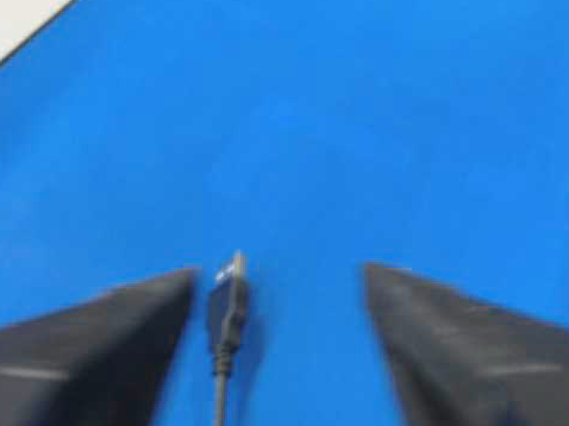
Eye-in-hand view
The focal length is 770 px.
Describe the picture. A blurry close view of a bright blue surface with a thin, dark object with a shiny tip lying on it, and two dark gripper fingers at the bottom.
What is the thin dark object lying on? A bright blue surface.
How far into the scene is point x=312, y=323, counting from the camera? around 10.6 in
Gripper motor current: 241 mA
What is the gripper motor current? The gripper motor current is 241 mA.
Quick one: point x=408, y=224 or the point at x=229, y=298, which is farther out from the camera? point x=408, y=224
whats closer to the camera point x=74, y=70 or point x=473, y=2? point x=74, y=70
